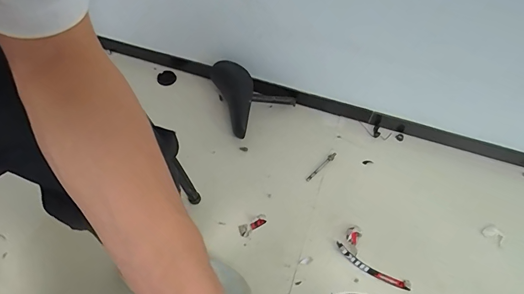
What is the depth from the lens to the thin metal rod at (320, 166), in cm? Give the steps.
Edge pixels: (307, 181), (335, 152)
True size across the line of sight ≈ 10.3 cm
Size in the image = √((335 − 307)² + (181 − 152)²) = 40 px
Focal length ≈ 360 px
Distance = focal length × true size / size in the image = 360 × 10.3 / 40 = 92.7 cm
